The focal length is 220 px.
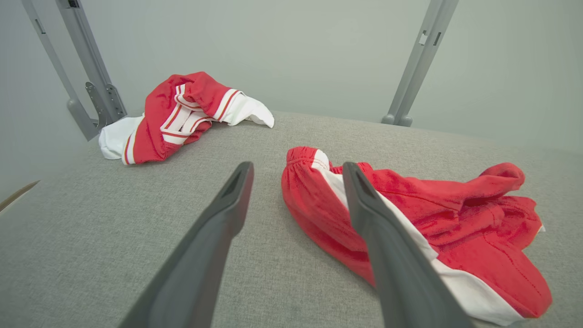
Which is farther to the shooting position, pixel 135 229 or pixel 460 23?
pixel 460 23

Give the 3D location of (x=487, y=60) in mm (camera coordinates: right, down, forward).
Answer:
(538, -264, 589)

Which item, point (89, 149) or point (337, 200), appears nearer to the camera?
point (337, 200)

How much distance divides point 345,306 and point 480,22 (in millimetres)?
727

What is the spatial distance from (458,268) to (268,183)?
20.3 centimetres

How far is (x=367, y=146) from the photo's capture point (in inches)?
13.98

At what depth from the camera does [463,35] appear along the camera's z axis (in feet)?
1.832

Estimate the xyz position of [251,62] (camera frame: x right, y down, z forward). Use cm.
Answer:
(-11.6, -27.0, 63.2)

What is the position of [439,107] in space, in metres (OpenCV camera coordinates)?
(0.459, -0.152, 0.683)

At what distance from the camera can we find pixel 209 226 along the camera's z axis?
0.073m

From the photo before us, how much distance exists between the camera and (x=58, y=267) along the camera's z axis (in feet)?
0.601

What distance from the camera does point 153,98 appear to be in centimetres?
32.3

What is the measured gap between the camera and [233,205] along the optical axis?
0.082 m

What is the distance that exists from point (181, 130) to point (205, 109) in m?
0.045

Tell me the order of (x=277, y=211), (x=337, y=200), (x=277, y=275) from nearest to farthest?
(x=337, y=200) → (x=277, y=275) → (x=277, y=211)

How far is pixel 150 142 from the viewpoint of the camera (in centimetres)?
28.1

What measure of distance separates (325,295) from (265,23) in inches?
23.99

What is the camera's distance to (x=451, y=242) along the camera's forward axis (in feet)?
0.632

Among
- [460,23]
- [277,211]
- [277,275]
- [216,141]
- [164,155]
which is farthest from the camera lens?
[460,23]

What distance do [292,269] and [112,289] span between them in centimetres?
15.3

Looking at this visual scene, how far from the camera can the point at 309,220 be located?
0.663ft

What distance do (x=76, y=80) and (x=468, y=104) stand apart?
45.54 inches
